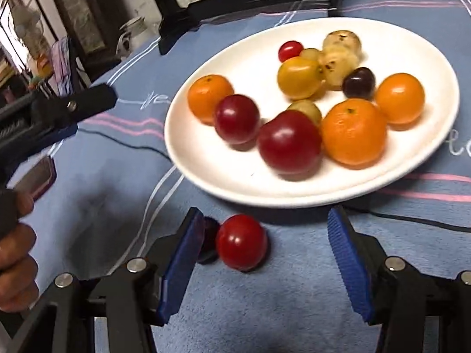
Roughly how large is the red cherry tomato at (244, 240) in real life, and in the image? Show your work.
Actual size ≈ 2.9 cm
Edges: (221, 259), (262, 226)
Size in pixels = √((262 - 221)² + (259 - 226)²) = 53 px
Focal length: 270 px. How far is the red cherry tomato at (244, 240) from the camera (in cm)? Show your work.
Distance = focal length × actual size / size in pixels = 270 × 2.9 / 53 = 14.8 cm
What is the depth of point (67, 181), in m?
0.28
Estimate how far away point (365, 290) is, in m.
0.07
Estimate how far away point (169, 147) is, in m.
0.20
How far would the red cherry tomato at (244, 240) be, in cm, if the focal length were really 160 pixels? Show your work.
Distance = focal length × actual size / size in pixels = 160 × 2.9 / 53 = 8.8 cm
